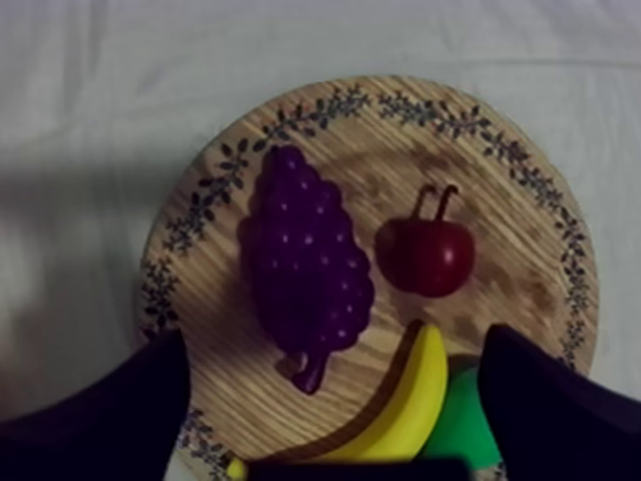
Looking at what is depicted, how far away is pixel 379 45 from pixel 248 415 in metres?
0.264

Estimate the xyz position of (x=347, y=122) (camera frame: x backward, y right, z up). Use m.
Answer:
(-0.312, 0.017, 0.076)

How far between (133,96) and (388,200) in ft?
0.592

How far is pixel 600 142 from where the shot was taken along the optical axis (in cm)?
36.2

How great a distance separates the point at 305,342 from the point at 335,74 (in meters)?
0.177

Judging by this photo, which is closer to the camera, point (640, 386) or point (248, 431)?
point (248, 431)

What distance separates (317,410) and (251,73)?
0.224 metres

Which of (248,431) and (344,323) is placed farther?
(248,431)

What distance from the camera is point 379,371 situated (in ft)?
1.040

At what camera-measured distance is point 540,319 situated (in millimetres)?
336

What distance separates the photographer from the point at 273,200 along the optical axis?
0.272 meters

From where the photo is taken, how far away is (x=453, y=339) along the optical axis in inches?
12.88

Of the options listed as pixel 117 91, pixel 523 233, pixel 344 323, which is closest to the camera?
pixel 344 323

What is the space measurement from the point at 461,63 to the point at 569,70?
108mm

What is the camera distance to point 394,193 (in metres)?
0.323

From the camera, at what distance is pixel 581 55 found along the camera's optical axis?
364 mm

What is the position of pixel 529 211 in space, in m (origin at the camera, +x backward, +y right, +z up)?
(-0.334, 0.150, 0.021)

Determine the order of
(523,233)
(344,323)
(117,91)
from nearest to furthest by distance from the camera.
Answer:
(344,323) → (117,91) → (523,233)

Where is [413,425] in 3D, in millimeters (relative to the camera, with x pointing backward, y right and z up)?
(-280, 56, -111)

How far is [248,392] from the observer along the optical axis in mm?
298

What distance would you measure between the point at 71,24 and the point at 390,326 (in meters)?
0.303

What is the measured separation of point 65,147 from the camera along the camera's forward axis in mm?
286
